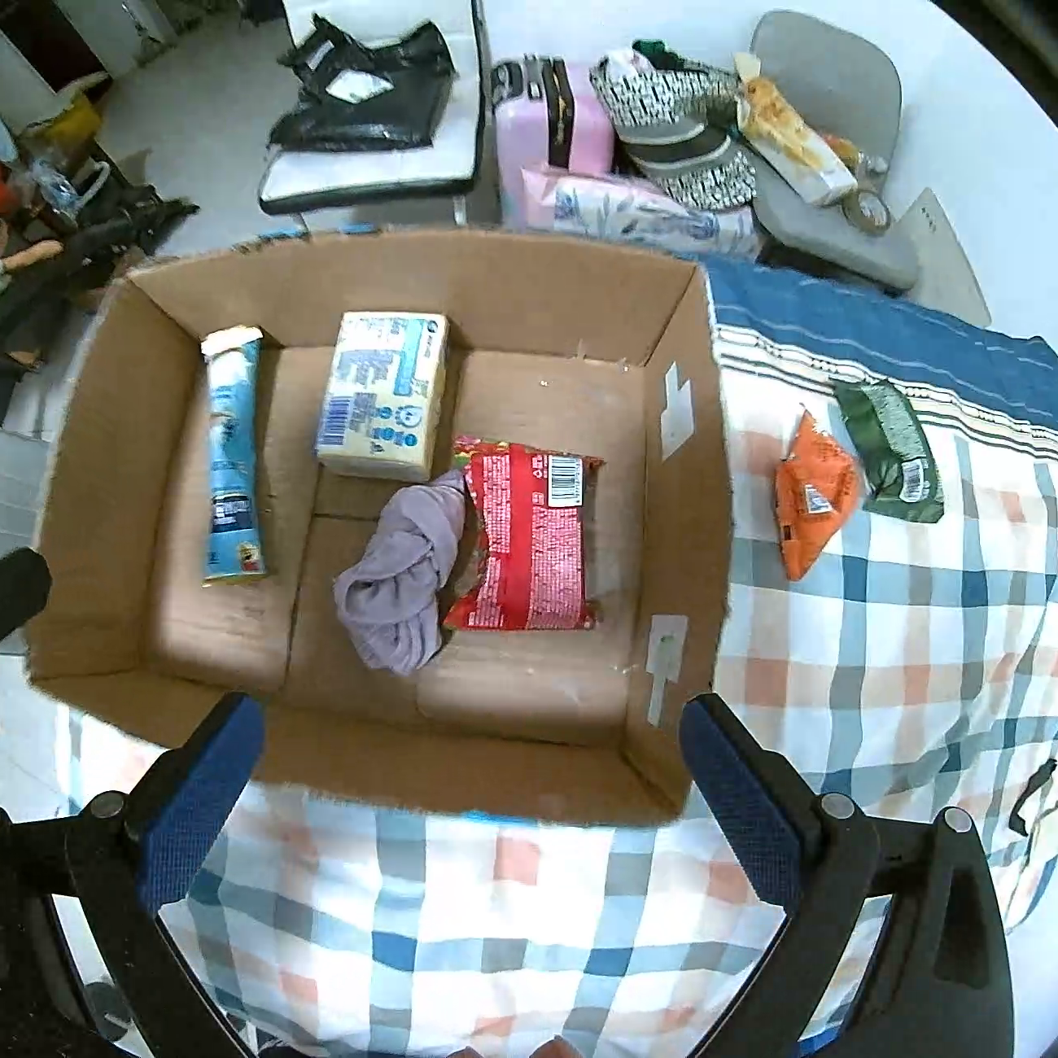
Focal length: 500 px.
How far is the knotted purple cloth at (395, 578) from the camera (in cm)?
25.5
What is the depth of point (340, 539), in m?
0.294
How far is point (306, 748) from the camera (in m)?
0.212
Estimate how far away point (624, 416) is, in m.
0.289
